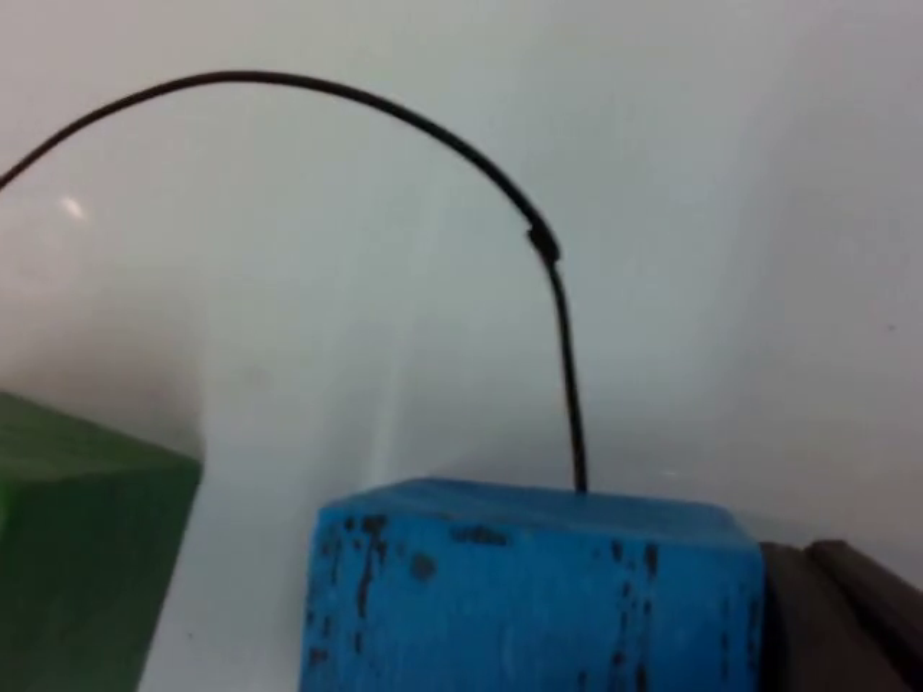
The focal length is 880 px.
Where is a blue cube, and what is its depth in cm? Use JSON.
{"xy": [450, 584], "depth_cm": 10.1}
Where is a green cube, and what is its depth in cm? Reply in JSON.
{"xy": [94, 500], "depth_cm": 12.8}
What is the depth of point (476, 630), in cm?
10.0
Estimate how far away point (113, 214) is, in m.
0.170
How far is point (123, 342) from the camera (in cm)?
16.7
